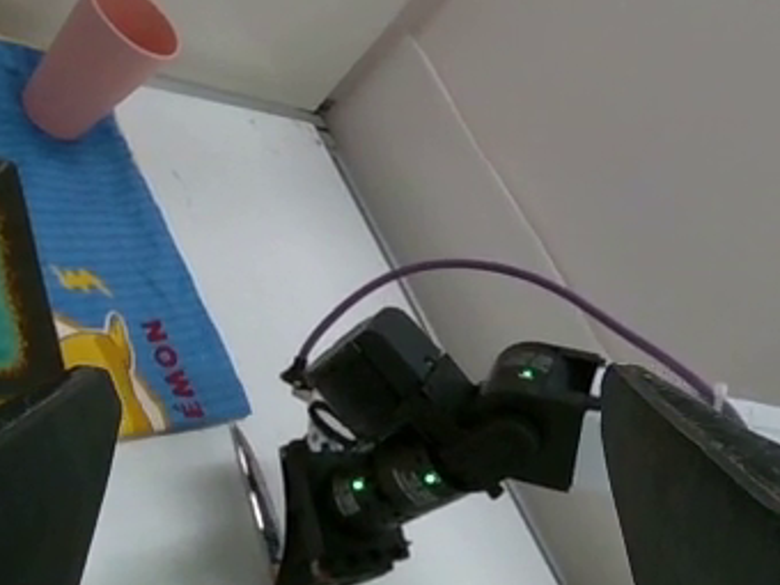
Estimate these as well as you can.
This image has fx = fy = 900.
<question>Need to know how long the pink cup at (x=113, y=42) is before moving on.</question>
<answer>14.2 centimetres</answer>
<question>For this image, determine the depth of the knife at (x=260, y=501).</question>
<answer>69.0 centimetres</answer>
